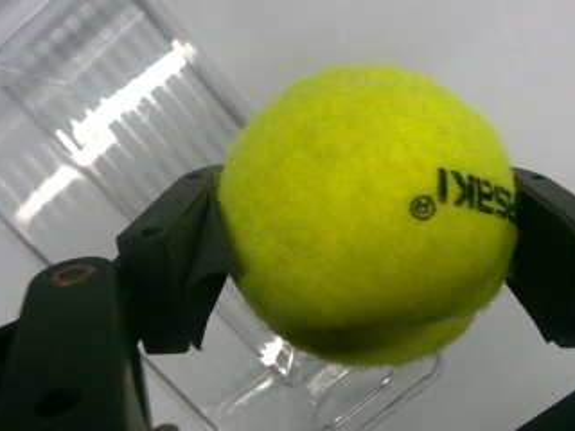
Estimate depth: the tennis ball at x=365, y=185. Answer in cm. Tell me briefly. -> Depth: 7.4 centimetres.
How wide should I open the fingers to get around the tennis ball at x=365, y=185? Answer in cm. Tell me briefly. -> Close to 6.6 centimetres.
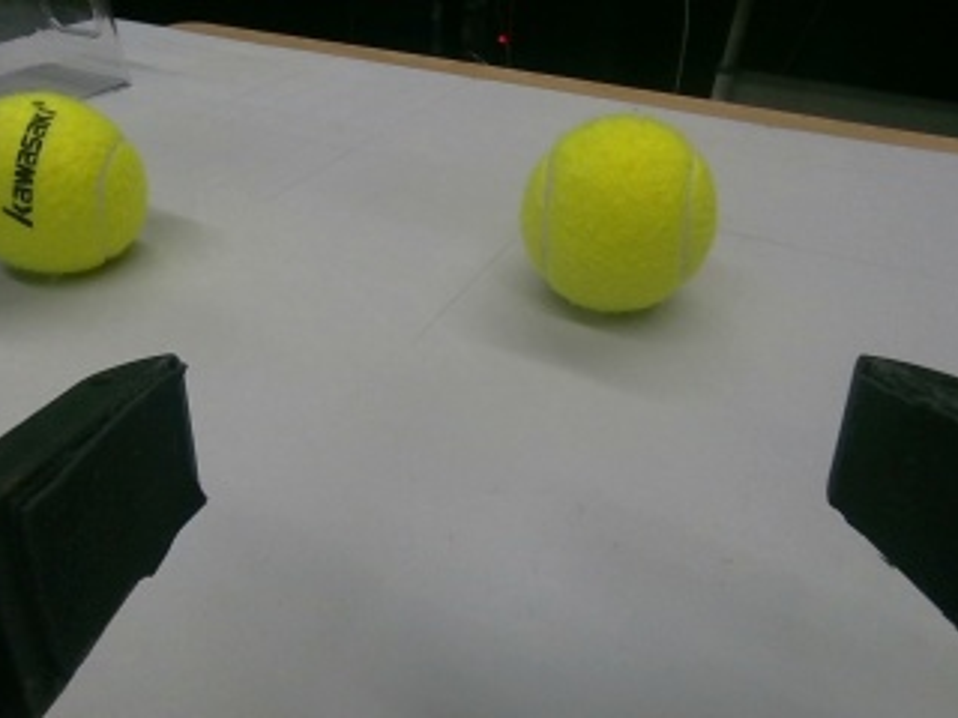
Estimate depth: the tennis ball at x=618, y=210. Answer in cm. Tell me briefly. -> Depth: 19.5 centimetres.
